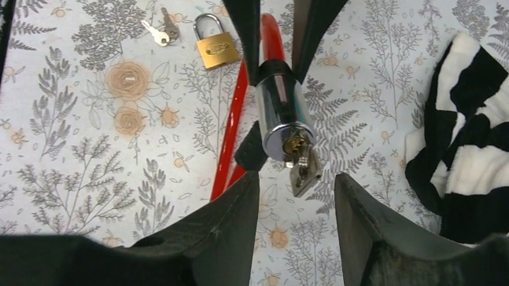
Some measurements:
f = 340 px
1. Straight-line distance, the smaller padlock at (217, 49) to the key at (161, 38)?
(A) 5.9 centimetres
(B) 2.8 centimetres
(A) 5.9 centimetres
2. Grasp planning: width of the smaller padlock at (217, 49)?
(A) 11.8 centimetres
(B) 21.8 centimetres
(C) 3.5 centimetres
(D) 6.4 centimetres
(C) 3.5 centimetres
3. How far away does the smaller padlock at (217, 49) sit from the point where this was shot?
(A) 59.9 centimetres
(B) 35.7 centimetres
(B) 35.7 centimetres
